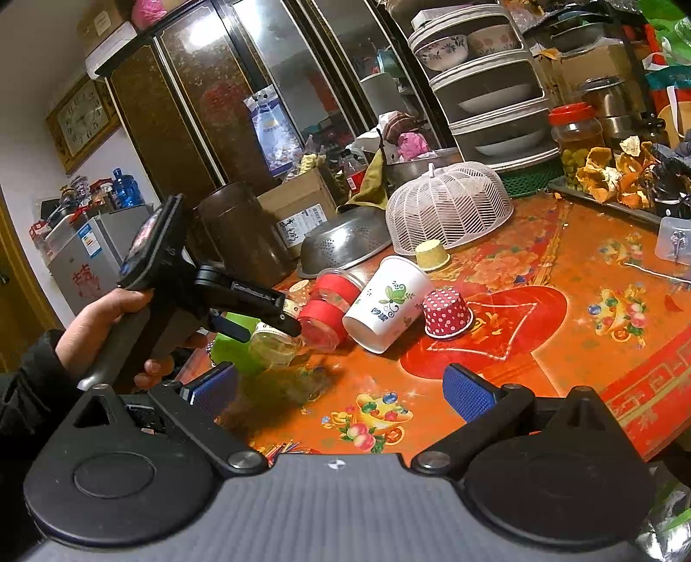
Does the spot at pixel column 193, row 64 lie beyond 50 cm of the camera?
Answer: yes
